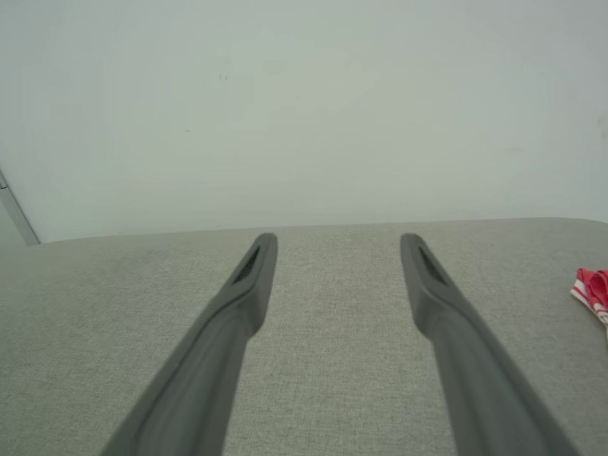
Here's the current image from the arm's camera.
Please compare the surface at <208, 383> and the surface at <451, 194> and say which is nearer to the camera.
the surface at <208, 383>

Please compare the surface at <601, 287> and the surface at <287, 183> and say which is nearer to the camera.
the surface at <601, 287>

Please compare the surface at <47, 166> and the surface at <569, 254> and say which is nearer to the camera.
the surface at <569, 254>

How far into the scene is the surface at <124, 341>, counting from the camera?
12.5 inches

I need the actual distance from the surface at <47, 166> to the surface at <124, 341>, not the on-screen one.
28.5 inches

Estimate the true distance between the surface at <569, 254> and the surface at <451, 194>.
11.5 inches

If you measured straight from the surface at <208, 383> to the surface at <287, 183> with a ruler, what would you get?
24.6 inches

